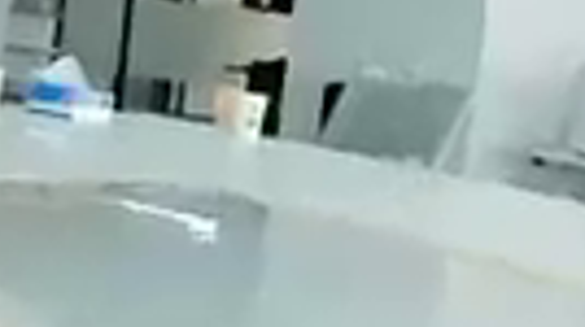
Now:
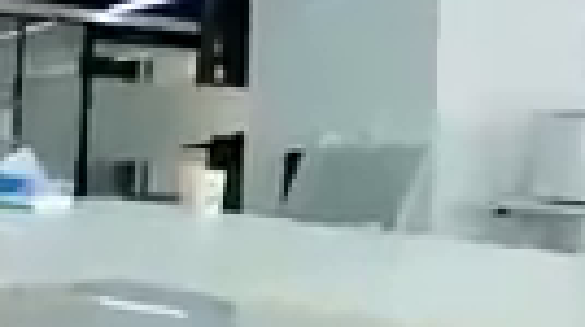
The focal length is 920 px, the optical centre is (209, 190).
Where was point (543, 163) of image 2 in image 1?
[583, 117]
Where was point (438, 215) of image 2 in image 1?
[475, 159]
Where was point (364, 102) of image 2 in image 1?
[410, 39]
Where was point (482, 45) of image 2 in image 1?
out of view
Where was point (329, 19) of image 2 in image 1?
out of view
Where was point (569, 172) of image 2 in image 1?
out of view
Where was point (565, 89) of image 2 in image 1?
out of view
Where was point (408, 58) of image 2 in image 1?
out of view
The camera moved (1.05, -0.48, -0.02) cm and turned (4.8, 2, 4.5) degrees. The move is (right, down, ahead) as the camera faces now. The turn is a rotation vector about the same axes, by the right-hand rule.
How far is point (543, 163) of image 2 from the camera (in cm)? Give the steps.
Match in image 1: (583, 117)
Lens distortion: too large to triangulate
Depth: about 288.8 cm
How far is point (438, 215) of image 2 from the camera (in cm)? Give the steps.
Match in image 1: (475, 159)
Lens distortion: too large to triangulate
Depth: about 305.4 cm
